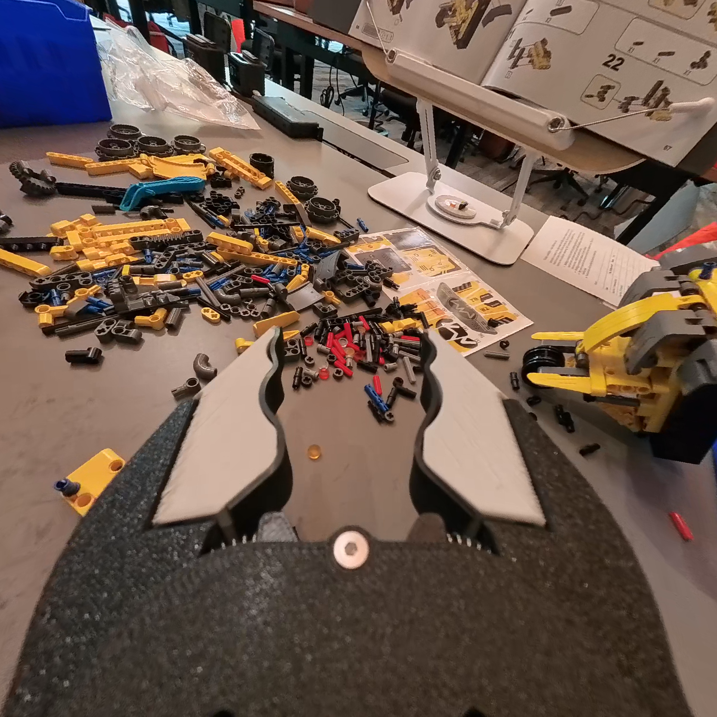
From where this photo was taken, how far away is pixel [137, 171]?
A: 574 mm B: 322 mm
B: 322 mm
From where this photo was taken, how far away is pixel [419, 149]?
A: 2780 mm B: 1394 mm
A: 2780 mm
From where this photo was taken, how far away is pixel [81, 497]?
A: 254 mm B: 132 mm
B: 132 mm
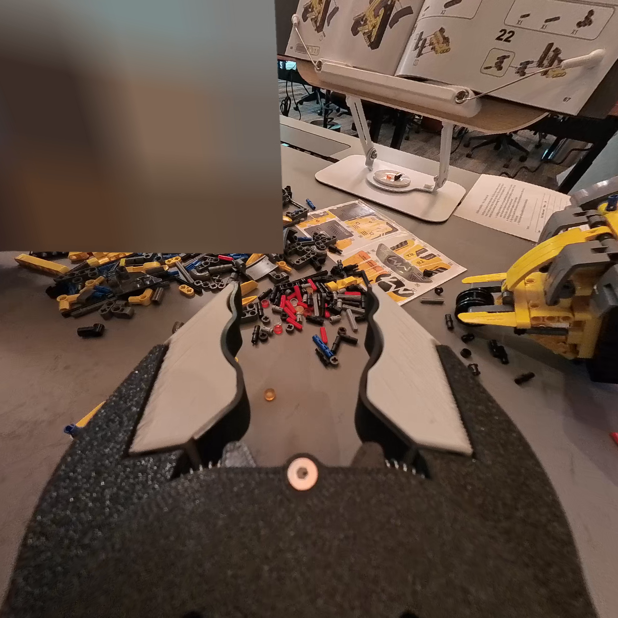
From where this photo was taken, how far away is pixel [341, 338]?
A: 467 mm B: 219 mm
B: 219 mm
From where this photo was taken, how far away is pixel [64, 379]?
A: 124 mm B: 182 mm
B: 182 mm
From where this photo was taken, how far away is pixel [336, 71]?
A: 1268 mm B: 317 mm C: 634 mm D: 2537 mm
B: 317 mm
